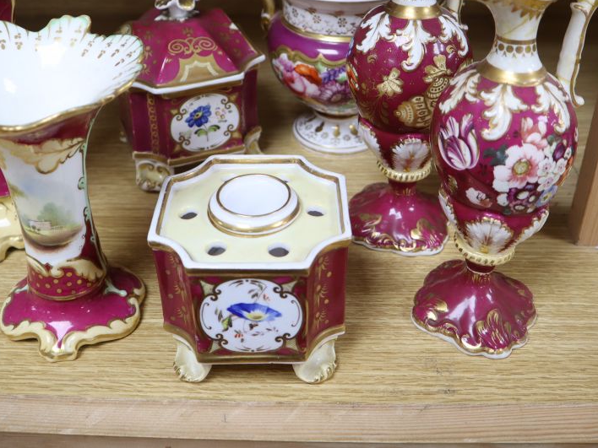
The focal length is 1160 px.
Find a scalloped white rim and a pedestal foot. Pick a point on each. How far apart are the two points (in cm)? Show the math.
Scalloped white rim: pixel (21, 74), depth ≈ 56.3 cm
Pedestal foot: pixel (74, 316), depth ≈ 57.9 cm
Gap across the image ≈ 12.3 cm
Depth gap = 57.9 − 56.3 = 1.6 cm
Total distance = √(gap across the image² + depth gap²) = √(12.3² + 1.6²) = 12.4 cm
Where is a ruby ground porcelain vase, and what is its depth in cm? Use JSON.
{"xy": [507, 137], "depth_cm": 50.6}
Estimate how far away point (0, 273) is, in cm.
62.7
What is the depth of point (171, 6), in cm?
67.9
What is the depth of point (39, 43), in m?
0.569
